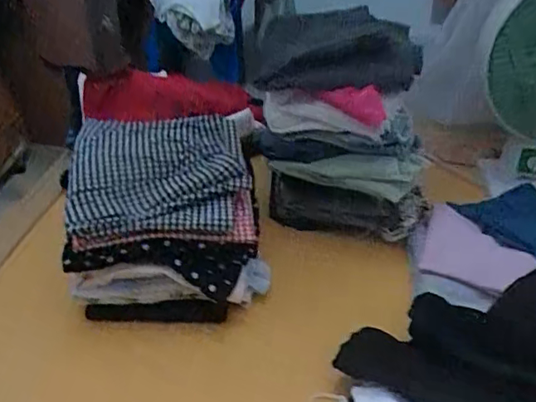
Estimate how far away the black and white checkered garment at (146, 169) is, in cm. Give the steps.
Edge pixels: (68, 182), (251, 176)
Physical span ≈ 24.3 cm
Span in the image = √((251 - 68)² + (182 - 176)²) = 183 px
Focal length ≈ 560 px
Depth = focal length × physical span / span in the image = 560 × 24.3 / 183 = 74.4 cm
